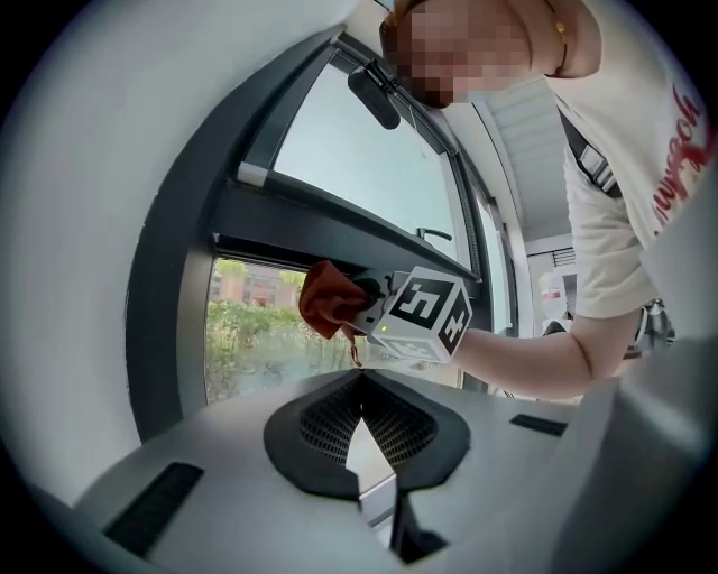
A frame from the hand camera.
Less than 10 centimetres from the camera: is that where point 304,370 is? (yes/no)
No
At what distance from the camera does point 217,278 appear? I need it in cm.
20.6 centimetres
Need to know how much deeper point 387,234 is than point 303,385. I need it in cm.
21.7 centimetres
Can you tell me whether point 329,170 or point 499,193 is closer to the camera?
Point 329,170
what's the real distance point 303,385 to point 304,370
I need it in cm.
23.5 centimetres
